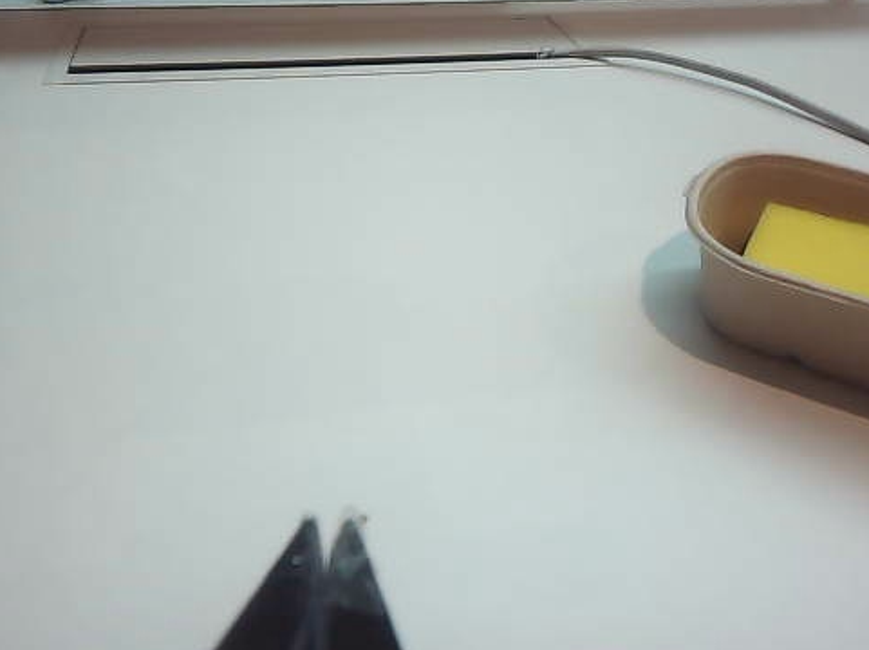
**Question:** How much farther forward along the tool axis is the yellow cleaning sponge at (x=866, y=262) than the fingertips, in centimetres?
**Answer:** 22.7 centimetres

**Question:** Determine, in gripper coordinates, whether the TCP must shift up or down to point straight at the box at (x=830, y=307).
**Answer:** down

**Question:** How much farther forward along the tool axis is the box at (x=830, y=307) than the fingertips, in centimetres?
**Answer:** 18.4 centimetres

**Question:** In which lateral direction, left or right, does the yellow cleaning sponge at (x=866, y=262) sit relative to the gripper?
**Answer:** right

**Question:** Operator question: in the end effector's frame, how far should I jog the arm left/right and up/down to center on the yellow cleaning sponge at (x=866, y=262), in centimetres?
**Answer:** right 19.4 centimetres, down 9.8 centimetres

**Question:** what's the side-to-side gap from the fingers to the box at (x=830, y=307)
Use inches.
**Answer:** right 6.3 inches

